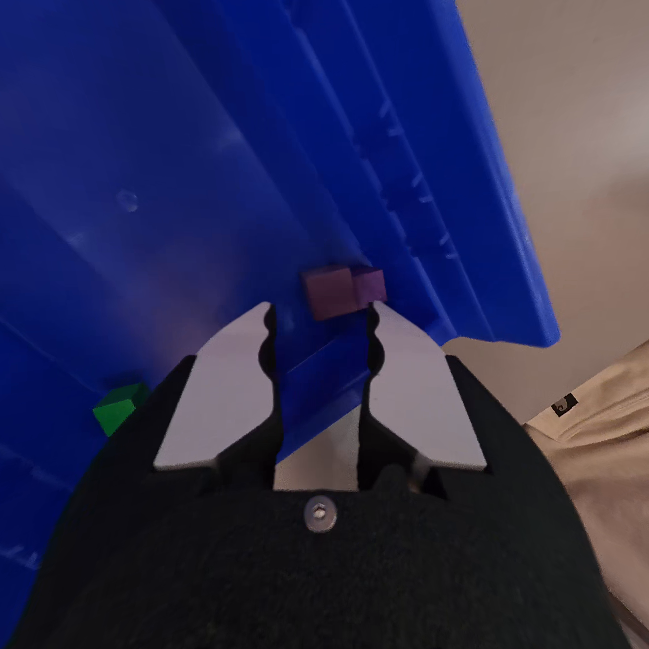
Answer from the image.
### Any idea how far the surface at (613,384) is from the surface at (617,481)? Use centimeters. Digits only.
11.4

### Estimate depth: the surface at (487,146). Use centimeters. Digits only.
6.9

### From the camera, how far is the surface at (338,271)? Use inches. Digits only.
5.7

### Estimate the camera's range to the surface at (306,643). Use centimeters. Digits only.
3.6

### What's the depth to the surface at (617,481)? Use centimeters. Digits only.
32.2

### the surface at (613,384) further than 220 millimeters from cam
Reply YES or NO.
YES

